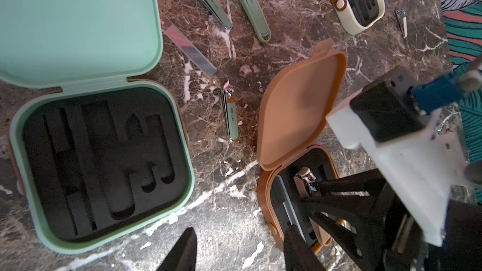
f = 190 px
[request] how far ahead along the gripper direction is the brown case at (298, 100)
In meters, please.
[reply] 0.105 m
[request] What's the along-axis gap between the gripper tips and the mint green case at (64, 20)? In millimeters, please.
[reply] 79 mm
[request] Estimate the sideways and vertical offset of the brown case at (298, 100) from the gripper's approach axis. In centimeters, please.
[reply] 5.4 cm to the right, 2.9 cm up
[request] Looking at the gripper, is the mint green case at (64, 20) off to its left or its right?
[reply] left
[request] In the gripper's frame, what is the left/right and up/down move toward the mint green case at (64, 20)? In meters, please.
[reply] 0.113 m to the left, 0.090 m up
